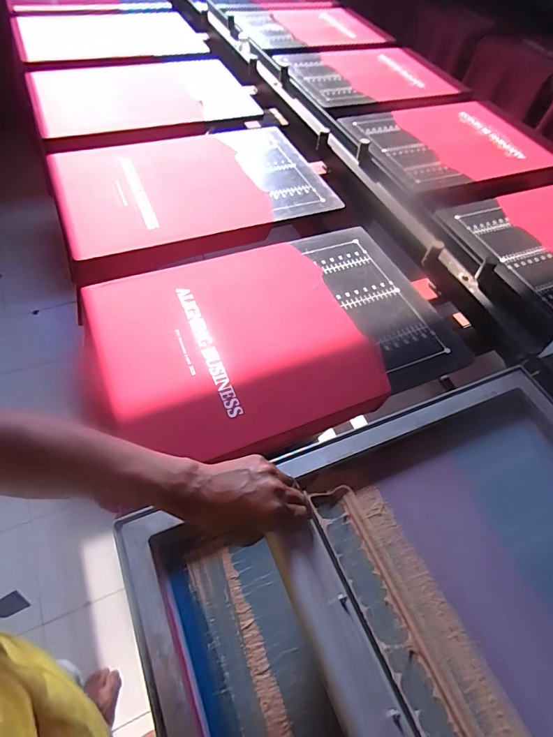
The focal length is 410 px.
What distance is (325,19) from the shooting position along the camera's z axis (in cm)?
151.6

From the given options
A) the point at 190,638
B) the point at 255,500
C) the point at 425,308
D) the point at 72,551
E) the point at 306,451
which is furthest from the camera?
the point at 72,551

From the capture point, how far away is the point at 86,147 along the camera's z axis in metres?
1.011

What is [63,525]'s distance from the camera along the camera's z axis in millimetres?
1227

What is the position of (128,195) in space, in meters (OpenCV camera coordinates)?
(-0.320, -0.376, 0.893)

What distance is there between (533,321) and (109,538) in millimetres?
1230

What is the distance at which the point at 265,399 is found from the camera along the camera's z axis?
632mm

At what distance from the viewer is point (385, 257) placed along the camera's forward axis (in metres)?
0.869

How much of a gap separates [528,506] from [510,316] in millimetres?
382

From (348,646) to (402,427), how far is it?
303 mm

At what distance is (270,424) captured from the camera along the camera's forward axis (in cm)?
61.1

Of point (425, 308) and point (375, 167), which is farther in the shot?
point (375, 167)

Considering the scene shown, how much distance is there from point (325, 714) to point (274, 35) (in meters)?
1.857

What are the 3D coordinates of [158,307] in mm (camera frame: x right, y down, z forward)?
(-212, -110, 742)

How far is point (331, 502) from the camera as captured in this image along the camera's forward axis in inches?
21.76

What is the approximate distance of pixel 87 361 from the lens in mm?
752

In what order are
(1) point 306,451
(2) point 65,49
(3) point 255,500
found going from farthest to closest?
(2) point 65,49 → (1) point 306,451 → (3) point 255,500

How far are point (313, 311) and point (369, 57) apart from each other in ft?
3.909

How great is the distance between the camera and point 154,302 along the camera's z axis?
74.8 cm

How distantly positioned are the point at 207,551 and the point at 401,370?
0.413 metres

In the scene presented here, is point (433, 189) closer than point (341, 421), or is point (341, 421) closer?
point (341, 421)

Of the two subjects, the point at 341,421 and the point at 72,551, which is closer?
the point at 341,421

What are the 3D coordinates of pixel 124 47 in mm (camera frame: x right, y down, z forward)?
(-533, -1129, 1447)
